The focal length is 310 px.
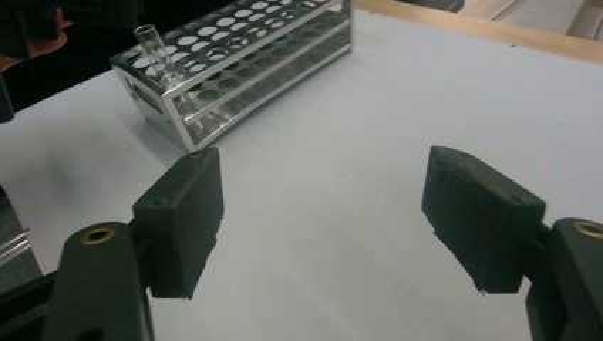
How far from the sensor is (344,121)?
303 millimetres

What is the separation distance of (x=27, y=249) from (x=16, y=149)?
14.6 centimetres

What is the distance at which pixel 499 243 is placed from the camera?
0.068 meters

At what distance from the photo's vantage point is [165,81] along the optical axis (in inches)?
9.63

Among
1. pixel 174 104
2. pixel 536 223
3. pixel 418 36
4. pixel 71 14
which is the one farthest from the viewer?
pixel 418 36

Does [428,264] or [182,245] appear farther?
[428,264]

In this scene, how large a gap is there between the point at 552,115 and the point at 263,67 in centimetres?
27.2

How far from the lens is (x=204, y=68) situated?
0.254 meters

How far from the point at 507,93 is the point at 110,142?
1.333 ft

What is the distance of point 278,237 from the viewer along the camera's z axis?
0.225 metres

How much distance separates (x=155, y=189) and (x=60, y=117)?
0.379m

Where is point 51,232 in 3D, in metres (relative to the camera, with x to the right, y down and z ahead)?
(-0.201, 0.050, 0.248)

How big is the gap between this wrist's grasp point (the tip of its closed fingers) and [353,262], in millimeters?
112

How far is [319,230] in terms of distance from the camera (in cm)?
22.5

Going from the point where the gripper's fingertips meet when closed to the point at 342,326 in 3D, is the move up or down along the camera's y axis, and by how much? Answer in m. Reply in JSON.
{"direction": "down", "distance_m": 0.085}

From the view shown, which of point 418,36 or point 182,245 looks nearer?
point 182,245

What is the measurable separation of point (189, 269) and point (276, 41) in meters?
0.298

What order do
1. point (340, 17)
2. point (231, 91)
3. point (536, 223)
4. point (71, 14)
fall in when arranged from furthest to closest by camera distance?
point (340, 17)
point (231, 91)
point (71, 14)
point (536, 223)

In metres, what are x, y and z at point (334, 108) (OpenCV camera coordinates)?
(0.035, -0.063, 0.318)

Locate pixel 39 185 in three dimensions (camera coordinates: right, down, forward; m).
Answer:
(-0.244, 0.014, 0.286)

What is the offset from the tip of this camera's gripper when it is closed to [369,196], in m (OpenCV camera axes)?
(0.044, 0.014, 0.128)

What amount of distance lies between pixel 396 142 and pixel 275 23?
6.48 inches

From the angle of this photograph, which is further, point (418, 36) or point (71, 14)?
point (418, 36)

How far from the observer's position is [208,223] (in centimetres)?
8.9

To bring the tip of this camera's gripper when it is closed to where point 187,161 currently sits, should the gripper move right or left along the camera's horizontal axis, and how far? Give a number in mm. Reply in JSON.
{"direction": "left", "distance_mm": 43}

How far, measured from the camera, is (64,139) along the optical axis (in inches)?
12.94

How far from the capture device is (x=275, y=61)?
31.0 cm
